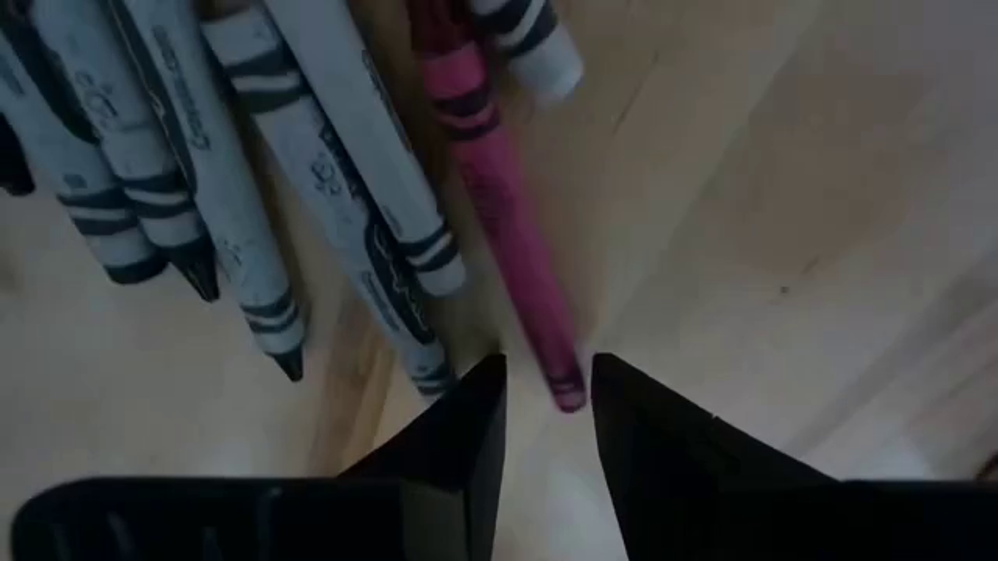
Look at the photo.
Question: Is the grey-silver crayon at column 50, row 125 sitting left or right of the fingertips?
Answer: left

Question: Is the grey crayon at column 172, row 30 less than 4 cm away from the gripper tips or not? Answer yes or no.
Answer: no

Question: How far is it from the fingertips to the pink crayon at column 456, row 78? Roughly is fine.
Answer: about 7 cm

